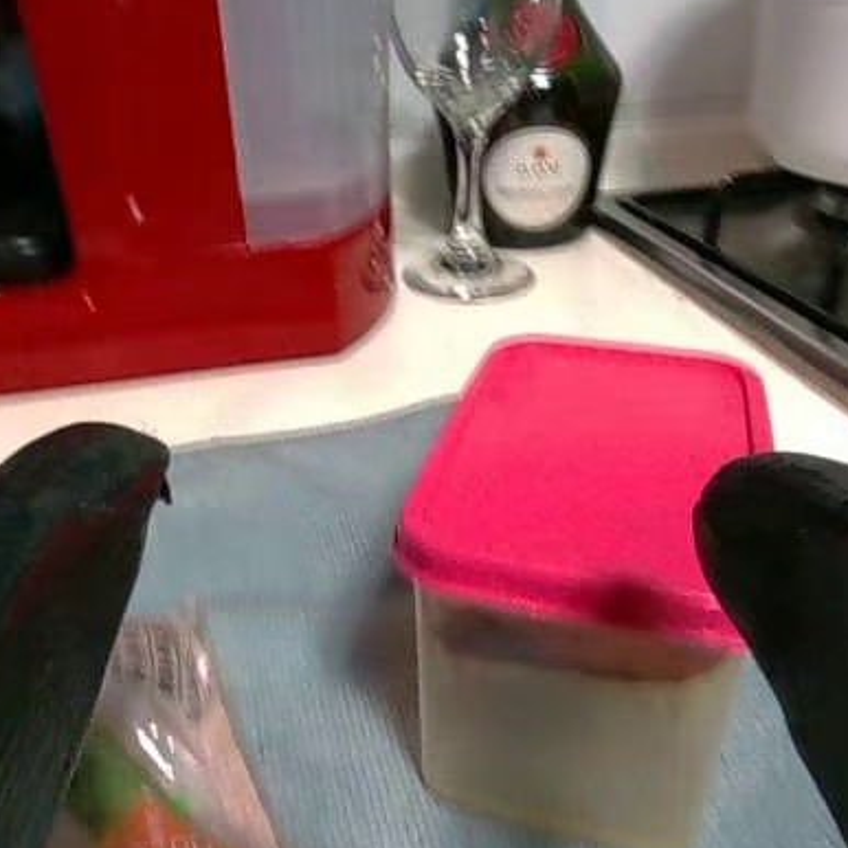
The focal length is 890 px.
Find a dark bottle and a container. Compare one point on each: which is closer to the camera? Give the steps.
Dark bottle: at (541, 165), depth: about 46.8 cm
Container: at (581, 649), depth: about 14.4 cm
Compare the depths: 14.4 < 46.8
Answer: container
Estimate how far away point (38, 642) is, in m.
0.069
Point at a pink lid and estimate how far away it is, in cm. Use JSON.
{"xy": [576, 451], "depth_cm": 17.1}
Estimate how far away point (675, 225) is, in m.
0.488
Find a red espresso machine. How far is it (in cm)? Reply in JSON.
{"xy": [196, 16], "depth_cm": 31.1}
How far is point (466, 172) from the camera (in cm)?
43.6
